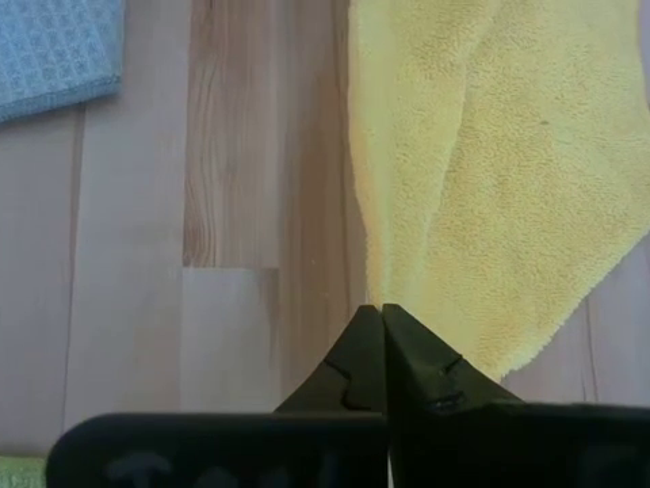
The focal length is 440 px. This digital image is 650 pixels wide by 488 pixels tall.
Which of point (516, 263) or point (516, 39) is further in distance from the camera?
point (516, 39)

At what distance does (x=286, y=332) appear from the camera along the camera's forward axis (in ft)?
0.67

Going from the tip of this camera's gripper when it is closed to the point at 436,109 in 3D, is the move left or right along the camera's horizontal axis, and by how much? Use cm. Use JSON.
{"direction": "right", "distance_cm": 4.8}

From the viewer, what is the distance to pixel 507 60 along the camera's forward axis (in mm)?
262

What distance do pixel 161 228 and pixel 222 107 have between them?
0.07 metres

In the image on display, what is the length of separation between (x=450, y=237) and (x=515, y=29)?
5.68 inches

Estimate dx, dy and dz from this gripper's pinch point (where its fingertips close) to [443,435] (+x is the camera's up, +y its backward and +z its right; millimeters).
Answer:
(-6, 52, 4)

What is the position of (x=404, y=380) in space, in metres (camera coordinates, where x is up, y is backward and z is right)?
(-0.023, -0.074, 0.013)

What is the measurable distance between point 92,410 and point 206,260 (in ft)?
0.25

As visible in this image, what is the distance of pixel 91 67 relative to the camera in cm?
19.0

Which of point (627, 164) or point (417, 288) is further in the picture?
point (627, 164)

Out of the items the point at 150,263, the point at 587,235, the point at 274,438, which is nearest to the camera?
the point at 274,438

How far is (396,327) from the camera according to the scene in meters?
0.09

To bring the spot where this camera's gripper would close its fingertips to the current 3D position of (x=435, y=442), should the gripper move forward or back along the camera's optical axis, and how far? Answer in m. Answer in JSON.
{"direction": "back", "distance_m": 0.049}

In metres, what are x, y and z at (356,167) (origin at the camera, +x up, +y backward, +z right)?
(0.037, -0.214, 0.016)

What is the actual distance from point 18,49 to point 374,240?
0.578 ft

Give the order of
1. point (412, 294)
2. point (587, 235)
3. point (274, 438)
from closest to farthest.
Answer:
1. point (274, 438)
2. point (412, 294)
3. point (587, 235)

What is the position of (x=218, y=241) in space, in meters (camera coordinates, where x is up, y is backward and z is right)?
(0.001, -0.204, -0.049)

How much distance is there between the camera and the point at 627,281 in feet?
0.89

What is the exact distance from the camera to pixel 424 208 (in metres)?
0.22

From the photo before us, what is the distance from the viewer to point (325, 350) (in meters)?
0.21

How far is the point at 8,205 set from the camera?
183 millimetres

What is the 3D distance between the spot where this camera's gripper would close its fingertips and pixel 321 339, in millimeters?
105

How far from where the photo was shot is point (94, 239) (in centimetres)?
18.9

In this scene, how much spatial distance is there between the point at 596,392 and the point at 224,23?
0.947ft

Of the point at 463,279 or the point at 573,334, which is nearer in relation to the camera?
the point at 463,279

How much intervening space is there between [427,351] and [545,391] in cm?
20.1
